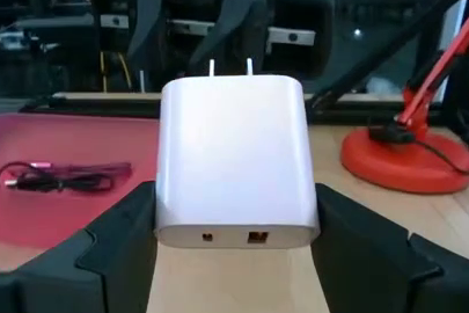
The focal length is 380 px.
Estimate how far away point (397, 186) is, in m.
0.42
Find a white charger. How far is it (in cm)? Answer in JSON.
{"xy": [234, 177], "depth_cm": 9.2}
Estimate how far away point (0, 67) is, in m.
3.35
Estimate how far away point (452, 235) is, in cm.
34.9
